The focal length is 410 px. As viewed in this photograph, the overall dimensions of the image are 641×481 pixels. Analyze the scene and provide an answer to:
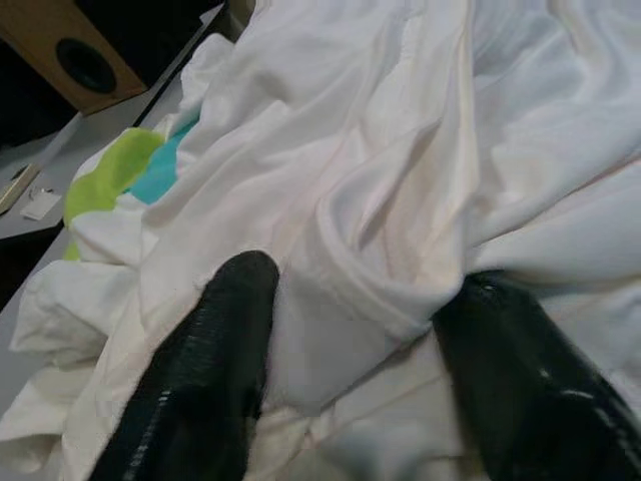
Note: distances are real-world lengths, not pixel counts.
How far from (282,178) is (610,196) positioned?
0.089 metres

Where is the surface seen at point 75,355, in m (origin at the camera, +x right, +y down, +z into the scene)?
(-0.117, 0.053, 0.192)

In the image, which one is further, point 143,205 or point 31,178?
point 31,178

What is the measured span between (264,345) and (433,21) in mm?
114

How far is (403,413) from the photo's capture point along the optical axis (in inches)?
3.33

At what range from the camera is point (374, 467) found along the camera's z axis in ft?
0.272

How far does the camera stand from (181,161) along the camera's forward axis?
0.192m

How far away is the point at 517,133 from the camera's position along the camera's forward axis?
4.07 inches

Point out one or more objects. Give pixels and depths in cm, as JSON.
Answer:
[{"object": "white shirt", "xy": [372, 292], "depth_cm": 7.7}]

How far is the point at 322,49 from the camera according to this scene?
157 mm

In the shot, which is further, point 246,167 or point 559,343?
point 246,167

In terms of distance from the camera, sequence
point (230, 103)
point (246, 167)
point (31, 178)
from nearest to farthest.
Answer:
point (246, 167) < point (230, 103) < point (31, 178)

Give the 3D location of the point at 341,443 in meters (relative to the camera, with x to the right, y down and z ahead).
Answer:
(0.004, 0.043, 0.086)

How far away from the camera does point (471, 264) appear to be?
8.2 centimetres

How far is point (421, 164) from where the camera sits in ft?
0.326

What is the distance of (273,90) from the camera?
16.5 cm

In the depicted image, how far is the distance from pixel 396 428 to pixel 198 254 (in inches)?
3.57

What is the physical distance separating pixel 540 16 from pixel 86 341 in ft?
0.704
